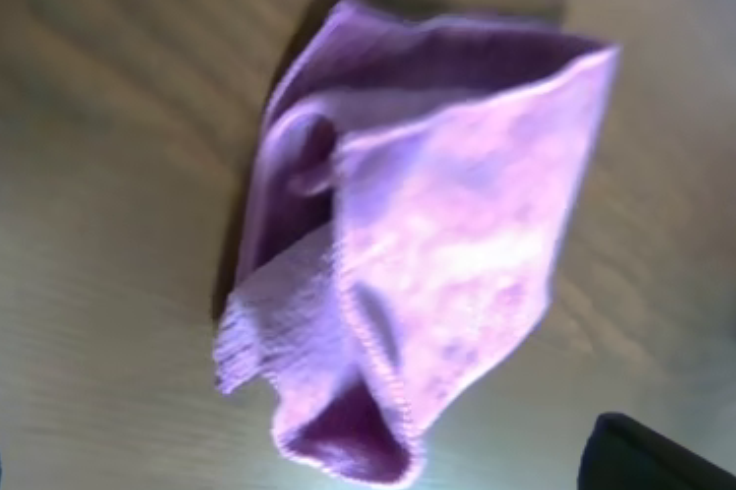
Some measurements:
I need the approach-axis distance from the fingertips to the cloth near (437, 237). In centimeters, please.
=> 11.0cm
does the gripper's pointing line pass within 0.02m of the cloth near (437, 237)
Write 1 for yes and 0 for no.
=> 0
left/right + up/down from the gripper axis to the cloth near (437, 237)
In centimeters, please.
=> right by 5.0cm; down by 2.3cm
